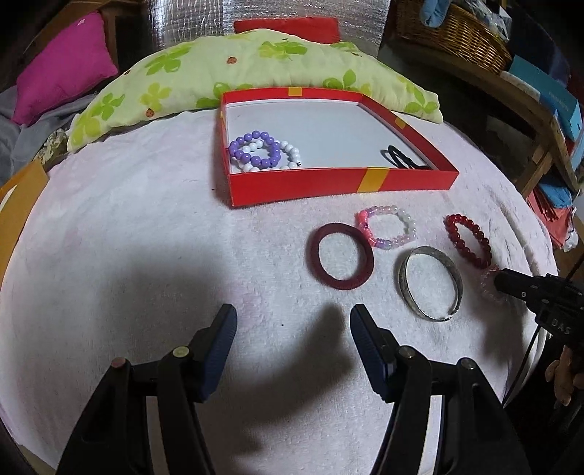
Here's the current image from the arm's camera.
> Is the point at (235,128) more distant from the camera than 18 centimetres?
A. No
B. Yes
B.
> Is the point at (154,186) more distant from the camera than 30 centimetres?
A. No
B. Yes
A.
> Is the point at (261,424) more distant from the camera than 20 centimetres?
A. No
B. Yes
A.
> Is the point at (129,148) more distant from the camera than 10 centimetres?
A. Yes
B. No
A.
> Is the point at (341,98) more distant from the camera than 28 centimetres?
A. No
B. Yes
B.
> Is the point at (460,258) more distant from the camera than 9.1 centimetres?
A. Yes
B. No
A.
